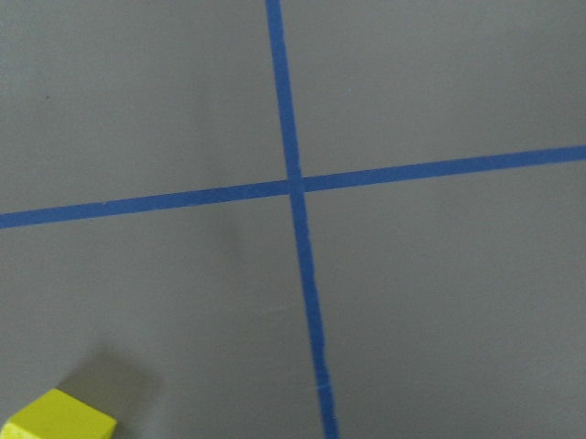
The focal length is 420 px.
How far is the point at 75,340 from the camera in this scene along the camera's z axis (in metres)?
0.298

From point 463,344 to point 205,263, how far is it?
0.600 ft

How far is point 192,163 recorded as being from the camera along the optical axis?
0.293 m

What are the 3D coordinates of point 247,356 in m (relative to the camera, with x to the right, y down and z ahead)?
(-0.031, 0.093, 0.293)

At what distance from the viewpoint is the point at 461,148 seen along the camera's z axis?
28.5 centimetres

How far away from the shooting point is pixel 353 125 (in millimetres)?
287

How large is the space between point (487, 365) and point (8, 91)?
38.1 cm

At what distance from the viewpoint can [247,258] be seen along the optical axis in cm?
29.2

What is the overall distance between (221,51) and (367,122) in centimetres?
11.1

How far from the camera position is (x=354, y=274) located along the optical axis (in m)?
0.288

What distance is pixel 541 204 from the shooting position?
283mm

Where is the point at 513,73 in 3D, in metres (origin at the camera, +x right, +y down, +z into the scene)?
(0.147, -0.099, 0.284)

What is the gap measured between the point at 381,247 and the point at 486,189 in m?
0.080

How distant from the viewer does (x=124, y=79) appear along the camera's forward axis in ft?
0.966

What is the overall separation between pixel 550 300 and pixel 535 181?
0.080 m

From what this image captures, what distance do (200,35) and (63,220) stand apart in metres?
0.160

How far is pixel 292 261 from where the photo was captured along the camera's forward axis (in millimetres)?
290

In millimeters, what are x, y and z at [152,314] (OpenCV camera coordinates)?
(-98, 65, 295)
